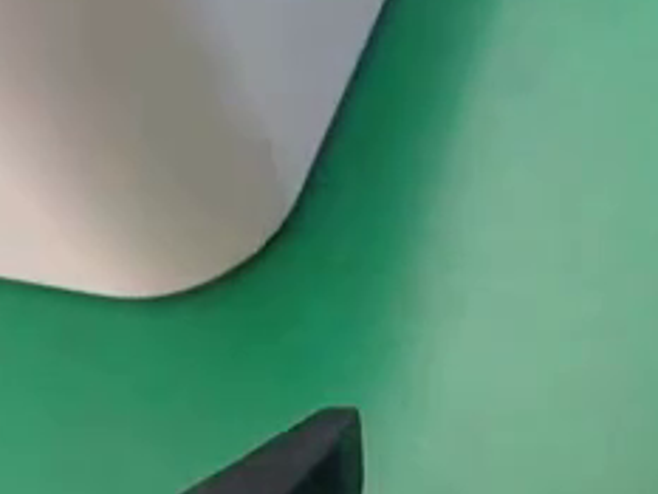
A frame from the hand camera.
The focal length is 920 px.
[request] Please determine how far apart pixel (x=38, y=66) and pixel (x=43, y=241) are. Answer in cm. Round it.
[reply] ~4 centimeters
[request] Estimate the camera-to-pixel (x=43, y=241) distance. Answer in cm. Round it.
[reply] ~15 centimeters
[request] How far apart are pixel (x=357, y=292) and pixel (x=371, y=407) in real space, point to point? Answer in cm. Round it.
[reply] ~2 centimeters
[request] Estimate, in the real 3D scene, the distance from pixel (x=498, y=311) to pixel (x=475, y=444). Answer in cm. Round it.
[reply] ~2 centimeters
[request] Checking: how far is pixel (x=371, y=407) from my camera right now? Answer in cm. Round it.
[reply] ~14 centimeters
